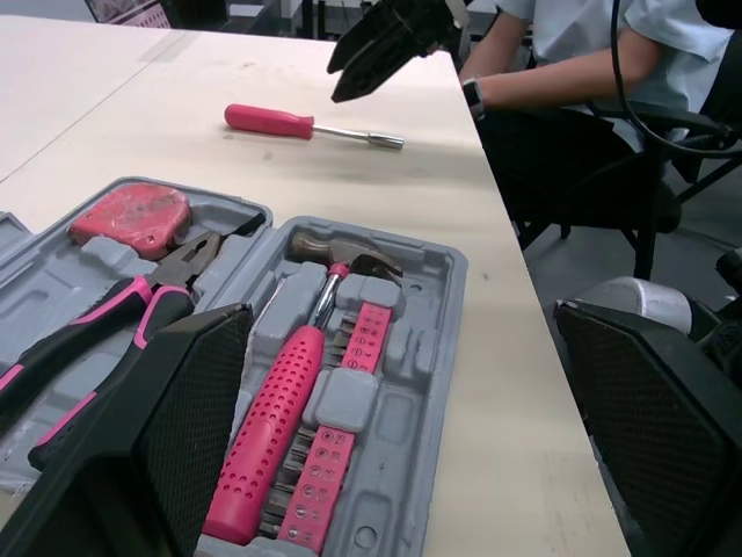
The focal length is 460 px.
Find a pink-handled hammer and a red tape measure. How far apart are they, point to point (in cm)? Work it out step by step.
Pink-handled hammer: pixel (289, 406), depth ≈ 19.7 cm
Red tape measure: pixel (128, 218), depth ≈ 28.0 cm
Offset across the image ≈ 14.6 cm
Depth offset = 28.0 − 19.7 = 8.3 cm
Straight-line distance = √(offset across the image² + depth offset²) = √(14.6² + 8.3²) = 16.8 cm
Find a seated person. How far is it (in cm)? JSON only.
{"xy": [580, 57], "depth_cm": 80.6}
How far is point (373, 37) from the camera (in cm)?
35.5
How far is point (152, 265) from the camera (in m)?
0.26
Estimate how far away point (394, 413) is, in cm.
20.7
